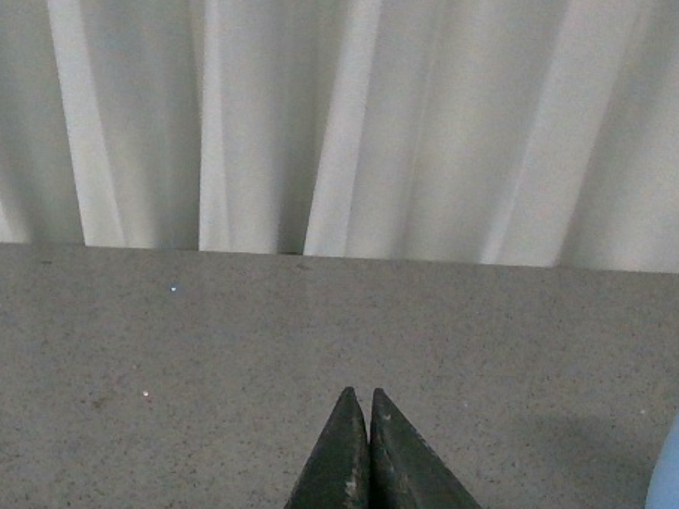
[request] How far is pixel 270,127 from me, looking through this camera?
[reply] 595 mm
[request] Check if pixel 49,264 is closer to camera than pixel 452,393. Answer yes or no.
[reply] No
[request] what depth is pixel 443,499 at
[reply] 72 mm
[request] Please report the distance between the lens and pixel 446,433.
[reply] 450 mm
